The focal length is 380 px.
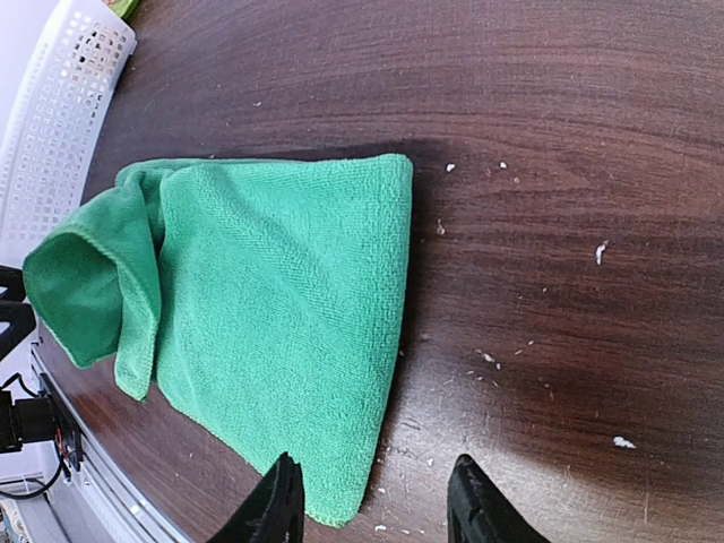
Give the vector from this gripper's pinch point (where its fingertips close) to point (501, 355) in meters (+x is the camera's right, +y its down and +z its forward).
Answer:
(0.047, -0.023, 0.041)

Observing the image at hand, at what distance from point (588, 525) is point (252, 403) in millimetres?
159

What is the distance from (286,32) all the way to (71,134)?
0.297 metres

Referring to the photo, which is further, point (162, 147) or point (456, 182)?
point (162, 147)

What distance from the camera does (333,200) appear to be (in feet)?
0.488

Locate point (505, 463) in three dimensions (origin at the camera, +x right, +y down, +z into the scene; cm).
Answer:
(5.2, 7.4, 12.7)

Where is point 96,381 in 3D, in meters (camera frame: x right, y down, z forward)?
(-0.279, 0.116, 0.316)

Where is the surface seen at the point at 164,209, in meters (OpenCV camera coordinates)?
(-0.120, -0.035, 0.204)

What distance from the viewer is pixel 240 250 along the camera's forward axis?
0.176 metres

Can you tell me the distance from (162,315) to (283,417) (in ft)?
0.360

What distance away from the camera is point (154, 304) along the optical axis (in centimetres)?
20.7

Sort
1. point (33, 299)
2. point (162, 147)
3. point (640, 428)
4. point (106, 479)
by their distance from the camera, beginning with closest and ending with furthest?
point (640, 428)
point (33, 299)
point (162, 147)
point (106, 479)

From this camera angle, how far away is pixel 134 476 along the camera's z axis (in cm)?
27.1

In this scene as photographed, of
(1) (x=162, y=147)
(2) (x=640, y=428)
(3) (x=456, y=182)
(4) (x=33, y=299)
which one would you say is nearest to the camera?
(2) (x=640, y=428)

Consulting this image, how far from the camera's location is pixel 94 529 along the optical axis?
34.0 centimetres

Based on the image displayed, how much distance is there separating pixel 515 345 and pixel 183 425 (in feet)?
0.722

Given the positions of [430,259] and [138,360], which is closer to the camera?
[430,259]

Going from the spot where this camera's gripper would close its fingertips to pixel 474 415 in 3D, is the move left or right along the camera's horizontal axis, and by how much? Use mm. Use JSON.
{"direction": "right", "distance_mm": 39}

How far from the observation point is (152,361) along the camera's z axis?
21.6 centimetres

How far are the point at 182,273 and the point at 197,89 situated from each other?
0.149 m

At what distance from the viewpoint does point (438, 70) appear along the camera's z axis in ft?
0.503

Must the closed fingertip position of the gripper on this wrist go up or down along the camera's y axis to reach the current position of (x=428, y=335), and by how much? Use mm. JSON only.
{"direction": "up", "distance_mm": 29}

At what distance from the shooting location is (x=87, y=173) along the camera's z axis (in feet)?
1.175

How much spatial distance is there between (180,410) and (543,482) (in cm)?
21.1

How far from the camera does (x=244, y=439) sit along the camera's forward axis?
176 millimetres

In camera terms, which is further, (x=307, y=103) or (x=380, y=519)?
(x=307, y=103)

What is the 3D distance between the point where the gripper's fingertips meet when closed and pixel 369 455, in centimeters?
5.8
